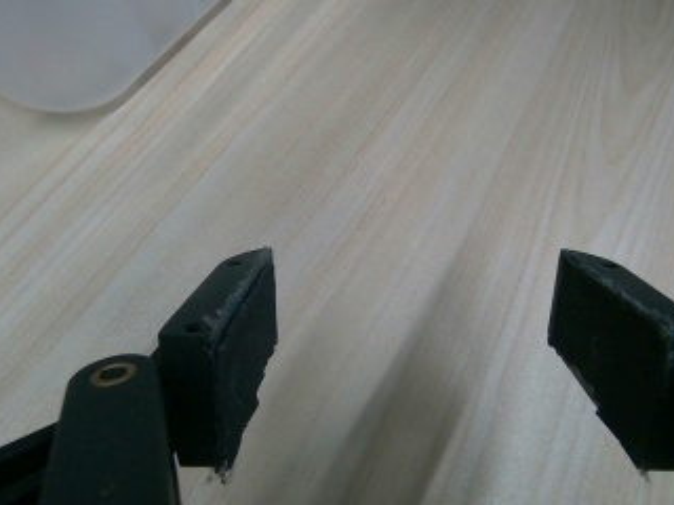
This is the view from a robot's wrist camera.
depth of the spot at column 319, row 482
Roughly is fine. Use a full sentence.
The z-distance from the camera to the spot at column 319, row 482 is 0.11 meters.
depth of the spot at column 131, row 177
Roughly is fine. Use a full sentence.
The z-distance from the camera to the spot at column 131, row 177 is 0.15 meters.
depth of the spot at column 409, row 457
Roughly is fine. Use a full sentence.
The z-distance from the camera to the spot at column 409, row 457 is 0.12 meters.
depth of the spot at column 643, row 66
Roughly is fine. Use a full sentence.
The z-distance from the camera to the spot at column 643, row 66 is 0.19 meters.
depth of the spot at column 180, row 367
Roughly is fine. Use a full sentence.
The z-distance from the camera to the spot at column 180, row 367 is 0.06 meters.
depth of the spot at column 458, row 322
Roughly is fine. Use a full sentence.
The z-distance from the camera to the spot at column 458, row 322 is 0.13 meters.
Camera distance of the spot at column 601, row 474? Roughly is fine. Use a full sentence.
Along the camera's viewing axis, the spot at column 601, row 474 is 0.12 meters out.
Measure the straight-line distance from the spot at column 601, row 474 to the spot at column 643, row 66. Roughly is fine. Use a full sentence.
A string stretched from the spot at column 601, row 474 to the spot at column 643, row 66 would measure 0.17 meters.
